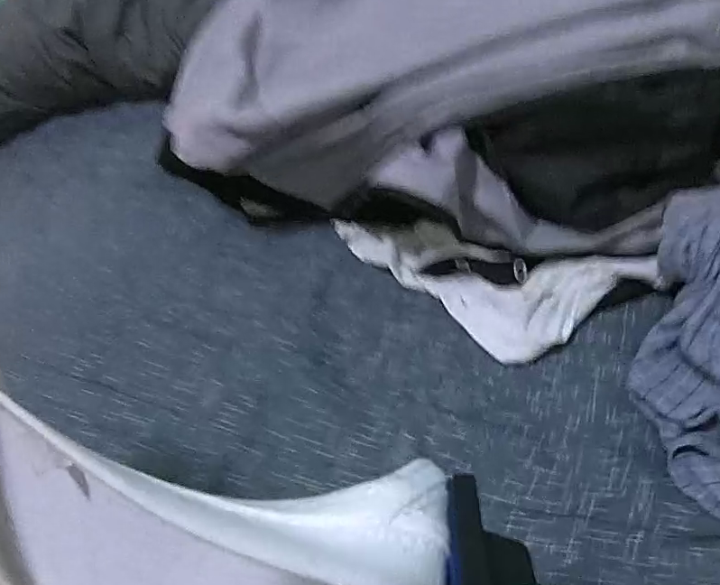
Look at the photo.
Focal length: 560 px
> Which is further off, pixel (546, 534) or pixel (396, 424)? Answer in JSON.
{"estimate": "pixel (396, 424)"}
> Is it pixel (665, 446) or pixel (502, 220) that's farther from the camera? Answer in JSON.
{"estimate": "pixel (502, 220)"}
> Report the depth value at pixel (462, 123). [inches] Answer in JSON.
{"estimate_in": 13.3}
> Does pixel (549, 54) fall at a range of less than 30 inches from the camera? Answer in JSON.
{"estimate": true}
> Tell me how far into the scene pixel (713, 173) sits, measured from the camera. [inches] Answer in JSON.
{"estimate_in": 14.8}
> How distant is pixel (549, 54) from pixel (462, 123) (inches)? Answer in JSON.
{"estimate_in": 2.9}
> How far do you reckon pixel (546, 534) is from pixel (396, 424) (inches)? Answer in JSON.
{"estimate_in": 4.4}
> Can you estimate how far pixel (502, 220) is from pixel (665, 446) (inches)? Answer in JSON.
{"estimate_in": 7.0}
